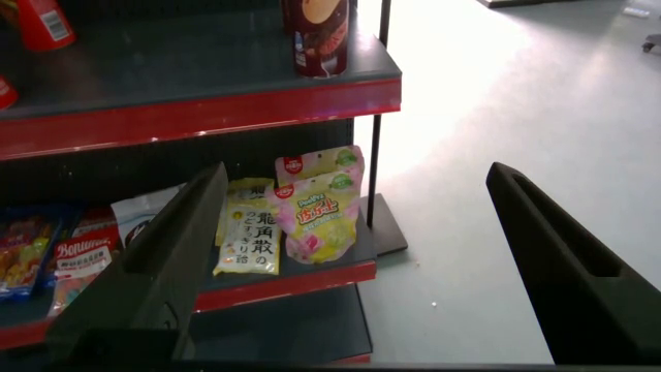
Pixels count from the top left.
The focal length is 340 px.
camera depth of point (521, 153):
1952 mm
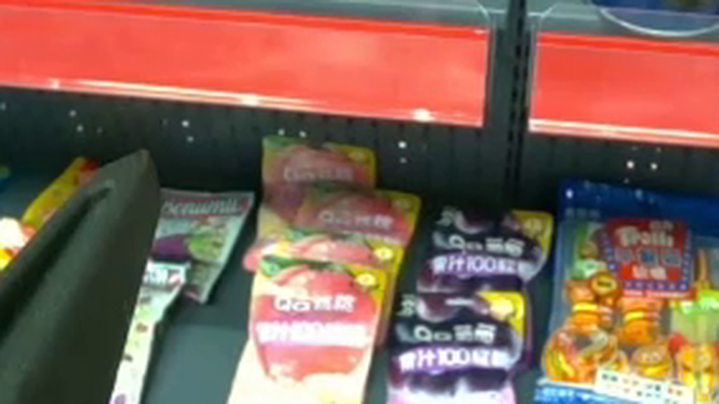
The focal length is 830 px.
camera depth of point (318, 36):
348 mm
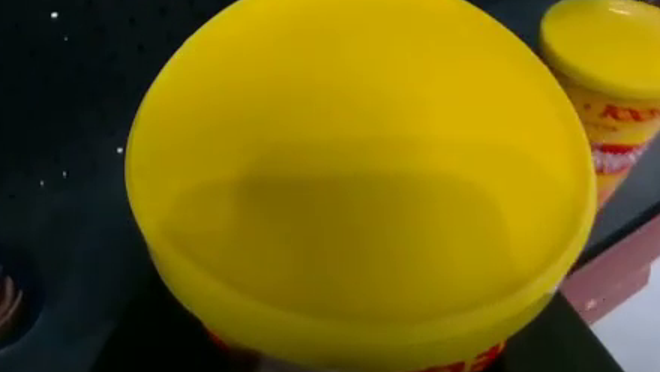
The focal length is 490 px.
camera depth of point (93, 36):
374 mm
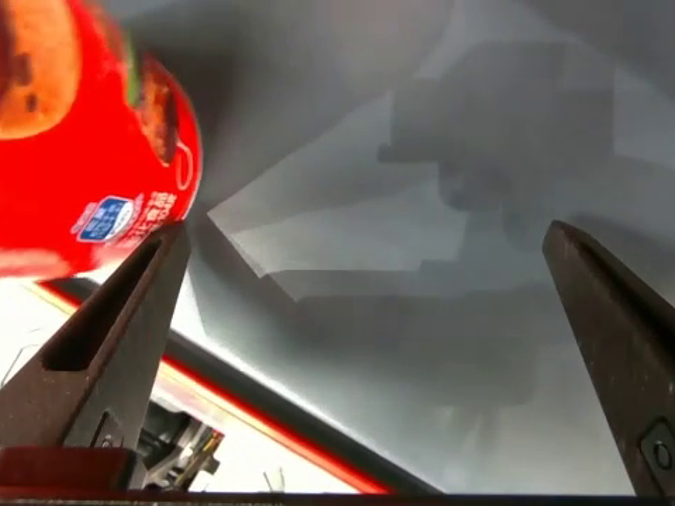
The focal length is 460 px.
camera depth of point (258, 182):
148 mm
